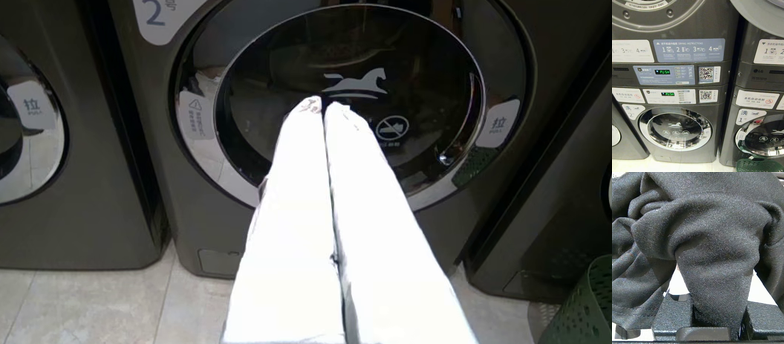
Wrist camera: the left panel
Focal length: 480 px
Prompt: Depth ordering question: point x=176, y=40 in front of point x=24, y=222 relative to the camera?
Response: Yep

Prompt: Depth ordering question: point x=591, y=184 in front of point x=231, y=243 relative to the camera?
Response: Yep

Prompt: Depth ordering question: point x=46, y=223 in front of point x=83, y=69 relative to the camera?
Response: Nope

Prompt: Any idea how far point x=83, y=69 is from point x=231, y=243 (centimetres)? Don't use digits.
Response: Forty-nine centimetres

Prompt: How far is point x=64, y=313 from where the picture was taken (centimetres)? Don't use digits.
Response: One hundred eleven centimetres

Prompt: I need the actual distance from point x=176, y=40 to point x=46, y=223, not the on-screen one. Give it in centimetres. Don't use digits.
Response: Fifty-nine centimetres

